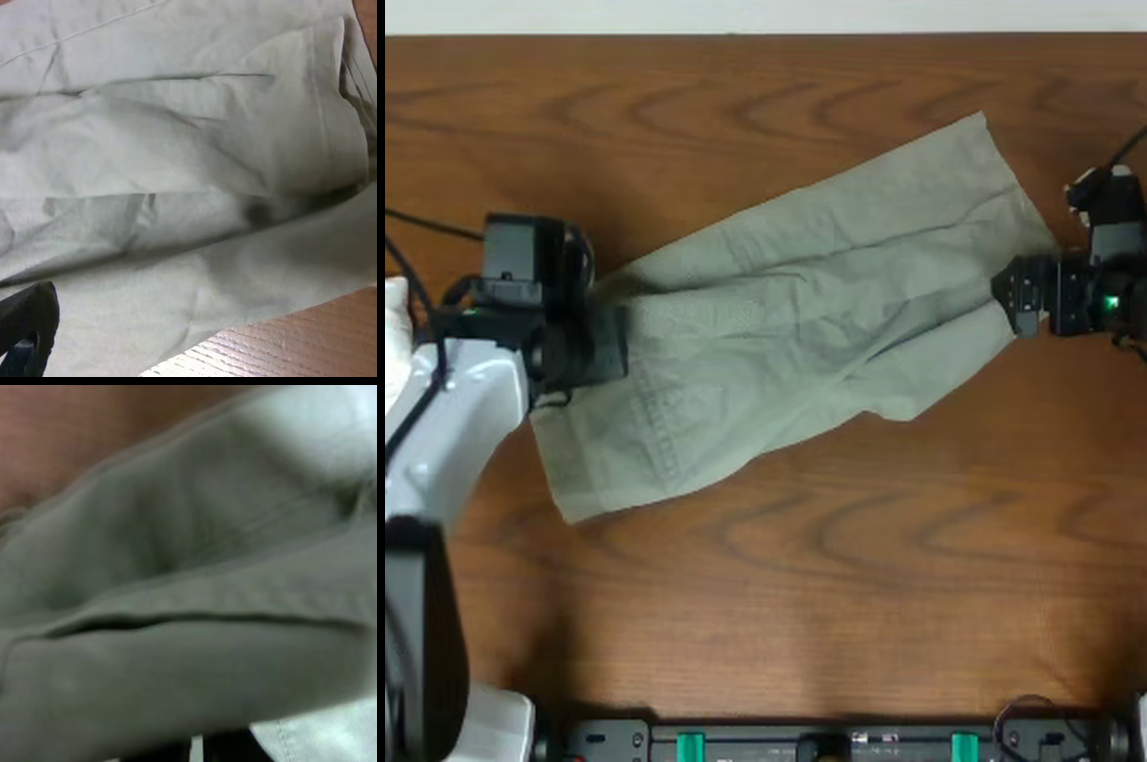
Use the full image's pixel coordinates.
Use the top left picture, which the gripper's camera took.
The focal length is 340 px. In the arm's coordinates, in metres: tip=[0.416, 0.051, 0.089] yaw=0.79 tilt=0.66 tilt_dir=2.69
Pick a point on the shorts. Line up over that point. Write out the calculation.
Shorts: at (155, 157)
Where the gripper would land: (264, 284)
Error right in the image ≈ -0.068 m
Error up in the image ≈ 0.074 m
Image right, in the arm's axes = (cos(yaw), sin(yaw)) = (cos(0.79), sin(0.79)) = (0.704, 0.710)
Image up, in the arm's axes = (-sin(yaw), cos(yaw)) = (-0.710, 0.704)
Move = error right × image right + error up × image up = -0.068 × (0.704, 0.710) + 0.074 × (-0.710, 0.704) = (-0.100, 0.004) m
Target = tip + move = (0.416, 0.051) + (-0.100, 0.004) = (0.316, 0.055) m
Length of the move = √((-0.100)² + 0.004²) = 0.100 m
Lined up already (within 0.02 m)? 0.100 ≥ 0.02, so no
